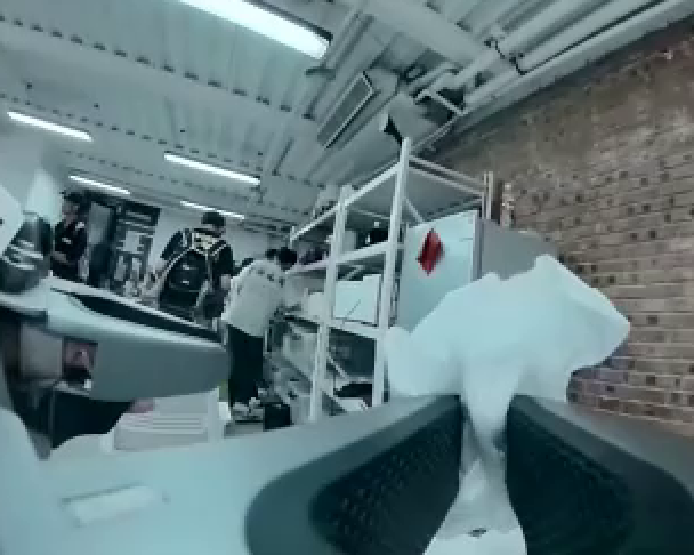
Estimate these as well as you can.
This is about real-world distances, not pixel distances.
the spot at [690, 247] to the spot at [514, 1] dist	1.6 metres
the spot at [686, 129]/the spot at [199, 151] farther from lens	the spot at [199, 151]
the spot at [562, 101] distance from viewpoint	1.4 metres
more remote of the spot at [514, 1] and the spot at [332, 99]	the spot at [332, 99]
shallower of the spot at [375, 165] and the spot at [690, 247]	the spot at [690, 247]
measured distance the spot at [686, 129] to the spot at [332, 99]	2.8 metres
